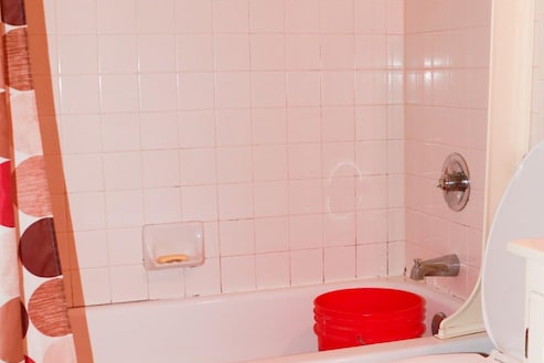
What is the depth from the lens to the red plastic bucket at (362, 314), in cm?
243.0
